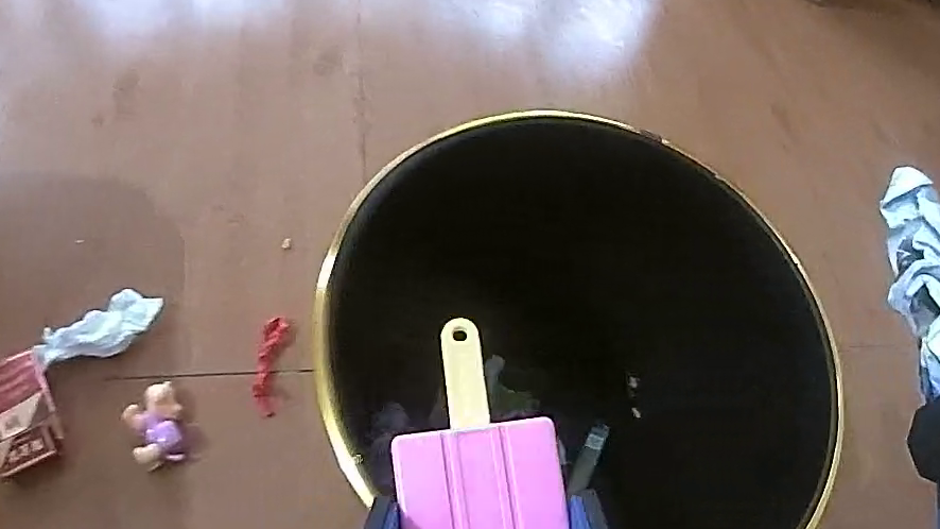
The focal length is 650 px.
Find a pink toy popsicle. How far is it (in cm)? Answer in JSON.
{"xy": [481, 524], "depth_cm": 11.7}
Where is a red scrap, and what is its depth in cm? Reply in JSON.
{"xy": [266, 355], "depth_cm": 48.6}
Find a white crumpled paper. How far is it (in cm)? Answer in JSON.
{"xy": [104, 325], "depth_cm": 44.9}
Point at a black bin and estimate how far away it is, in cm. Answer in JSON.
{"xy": [688, 256], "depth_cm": 35.5}
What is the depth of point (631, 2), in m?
0.791
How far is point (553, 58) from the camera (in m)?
0.698
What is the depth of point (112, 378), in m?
0.452
